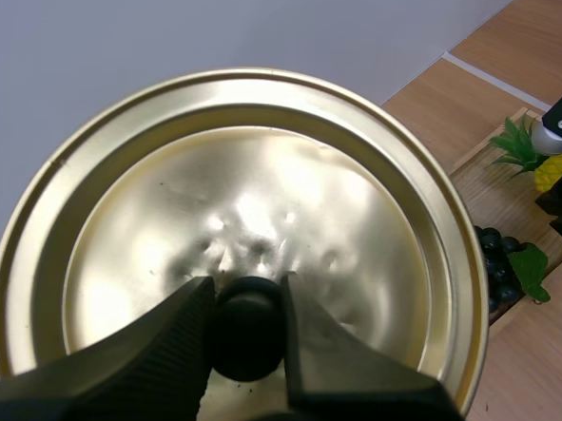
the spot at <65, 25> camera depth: 24.8 cm
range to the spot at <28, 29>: 23.8 cm
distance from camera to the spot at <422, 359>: 16.1 cm
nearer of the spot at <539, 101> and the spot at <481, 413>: the spot at <481, 413>
